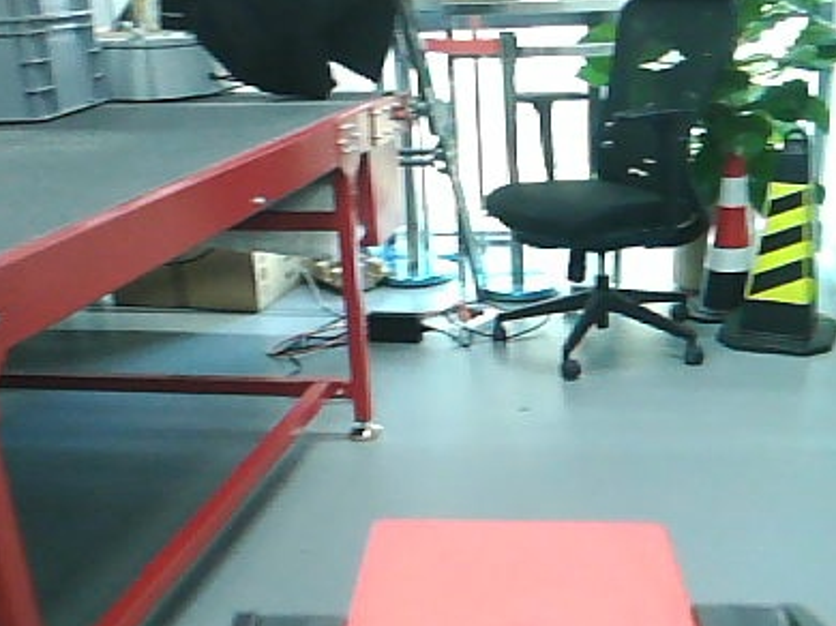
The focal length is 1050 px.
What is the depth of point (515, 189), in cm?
304.1
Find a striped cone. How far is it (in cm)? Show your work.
Position in the image: (732, 245)
Edges: (713, 321), (745, 179)
Size in pixels = √((745 − 713)² + (321 − 179)²) = 146 px
Actual size ≈ 43.9 cm
Depth = focal length × actual size / size in pixels = 1050 × 43.9 / 146 = 315.7 cm
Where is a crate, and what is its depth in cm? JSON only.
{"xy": [7, 71], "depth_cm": 232.2}
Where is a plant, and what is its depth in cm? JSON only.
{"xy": [766, 99], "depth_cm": 311.6}
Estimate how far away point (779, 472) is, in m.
2.283
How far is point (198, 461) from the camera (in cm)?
248.1
